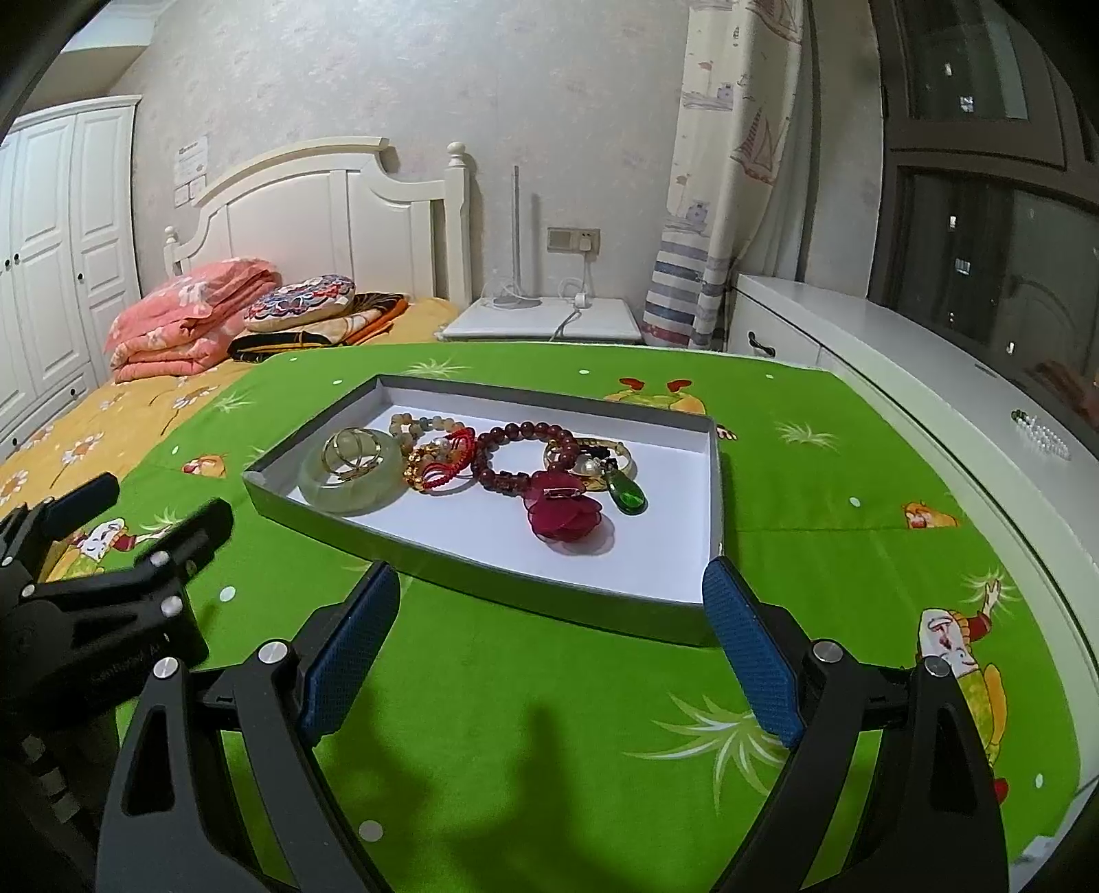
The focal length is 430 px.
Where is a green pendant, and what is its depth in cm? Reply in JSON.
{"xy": [627, 494], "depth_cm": 25.8}
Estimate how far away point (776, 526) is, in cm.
24.6
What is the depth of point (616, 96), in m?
1.002
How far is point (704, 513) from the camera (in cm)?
25.3
